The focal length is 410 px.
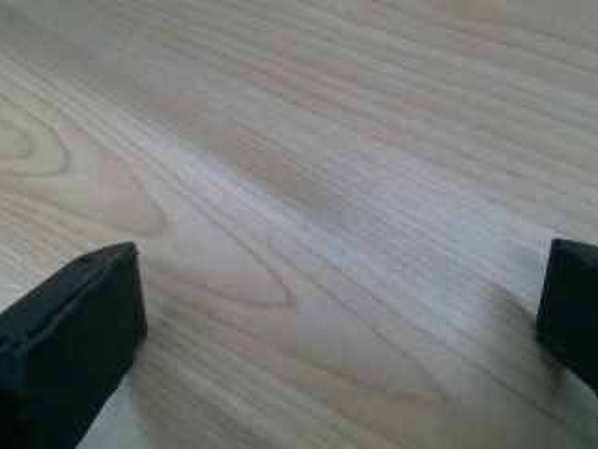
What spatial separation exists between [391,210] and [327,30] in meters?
0.074

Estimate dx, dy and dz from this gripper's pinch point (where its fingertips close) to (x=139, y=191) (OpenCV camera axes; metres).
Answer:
(-0.054, -0.018, 0.001)

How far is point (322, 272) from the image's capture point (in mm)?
102

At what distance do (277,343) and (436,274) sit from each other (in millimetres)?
43

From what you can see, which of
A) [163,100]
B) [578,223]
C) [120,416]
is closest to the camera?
[120,416]

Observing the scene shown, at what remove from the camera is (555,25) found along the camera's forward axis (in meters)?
0.143

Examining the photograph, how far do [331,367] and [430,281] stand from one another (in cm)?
3.2

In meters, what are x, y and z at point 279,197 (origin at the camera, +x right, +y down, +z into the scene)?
(-0.005, -0.007, 0.112)

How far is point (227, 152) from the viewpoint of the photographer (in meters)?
0.119

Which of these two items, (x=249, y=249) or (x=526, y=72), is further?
(x=526, y=72)

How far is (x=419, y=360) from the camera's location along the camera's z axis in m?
0.092

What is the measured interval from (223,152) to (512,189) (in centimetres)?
8.3

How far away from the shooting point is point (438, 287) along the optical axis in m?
0.100

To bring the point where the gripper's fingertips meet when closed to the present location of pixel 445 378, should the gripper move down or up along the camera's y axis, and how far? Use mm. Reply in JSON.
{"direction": "down", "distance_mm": 26}

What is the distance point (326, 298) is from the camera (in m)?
0.099

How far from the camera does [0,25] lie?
0.475 ft

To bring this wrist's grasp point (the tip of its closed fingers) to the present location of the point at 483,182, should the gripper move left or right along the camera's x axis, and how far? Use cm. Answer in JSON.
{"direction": "right", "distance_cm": 4.2}

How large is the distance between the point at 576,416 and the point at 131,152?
0.130m

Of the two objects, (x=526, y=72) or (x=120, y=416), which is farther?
(x=526, y=72)

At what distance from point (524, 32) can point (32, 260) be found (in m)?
0.171

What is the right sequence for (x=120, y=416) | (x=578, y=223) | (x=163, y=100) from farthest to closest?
(x=163, y=100), (x=578, y=223), (x=120, y=416)

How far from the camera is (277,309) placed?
98 mm

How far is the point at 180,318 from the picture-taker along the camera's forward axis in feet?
0.317

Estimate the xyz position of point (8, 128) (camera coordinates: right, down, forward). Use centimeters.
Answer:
(-8.8, -2.9, 12.3)

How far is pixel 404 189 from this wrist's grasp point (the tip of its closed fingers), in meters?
0.026

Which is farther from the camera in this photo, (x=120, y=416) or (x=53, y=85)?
(x=53, y=85)

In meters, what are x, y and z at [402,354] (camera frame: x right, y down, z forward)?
(0.024, 0.030, 0.093)
